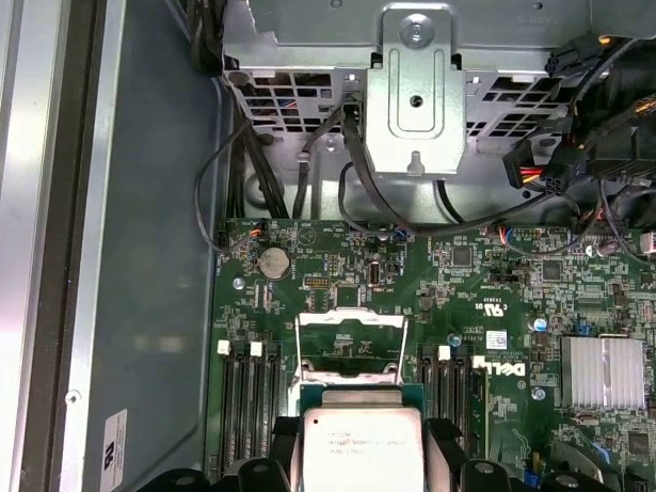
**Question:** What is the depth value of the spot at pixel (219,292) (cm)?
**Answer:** Around 28.0 cm.

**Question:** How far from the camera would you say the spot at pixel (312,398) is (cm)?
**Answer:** Its depth is about 15.2 cm.

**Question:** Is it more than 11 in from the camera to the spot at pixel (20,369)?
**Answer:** No

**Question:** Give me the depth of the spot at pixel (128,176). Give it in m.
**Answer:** That's 0.172 m.

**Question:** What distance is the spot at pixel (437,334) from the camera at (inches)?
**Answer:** Roughly 10.7 in.

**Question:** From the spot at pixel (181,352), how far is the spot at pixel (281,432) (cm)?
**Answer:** 11.7 cm or so.

